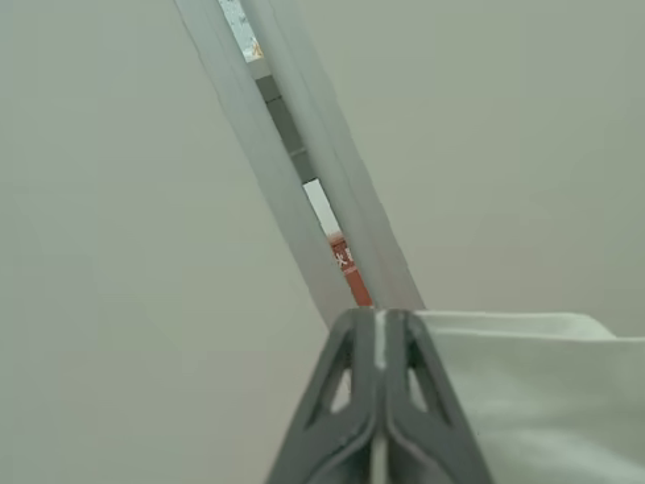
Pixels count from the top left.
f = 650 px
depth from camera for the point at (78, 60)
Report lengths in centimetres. About 48.2 centimetres from the camera.
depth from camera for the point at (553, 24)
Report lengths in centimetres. About 59.5 centimetres from the camera.
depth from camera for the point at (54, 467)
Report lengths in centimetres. About 45.0 centimetres from the camera.
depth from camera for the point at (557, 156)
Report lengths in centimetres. About 58.5 centimetres from the camera.
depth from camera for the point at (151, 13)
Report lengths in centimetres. About 50.0 centimetres from the camera.
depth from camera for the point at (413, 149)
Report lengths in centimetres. About 54.8 centimetres from the camera.
